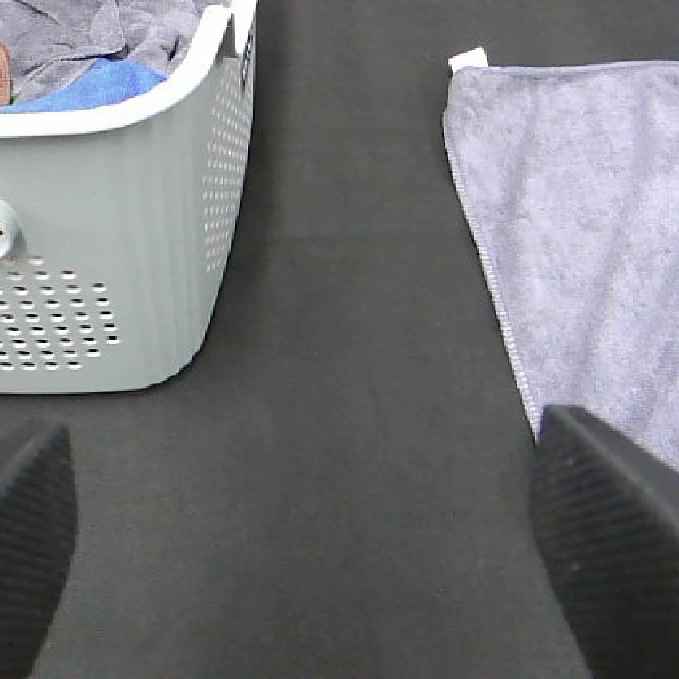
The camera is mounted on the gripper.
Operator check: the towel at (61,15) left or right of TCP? Left, that's it.
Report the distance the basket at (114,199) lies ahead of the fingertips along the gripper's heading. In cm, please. It's 17.0cm.
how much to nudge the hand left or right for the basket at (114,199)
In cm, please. 6.3cm left, more or less.
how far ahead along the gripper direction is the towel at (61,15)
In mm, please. Something like 406mm.
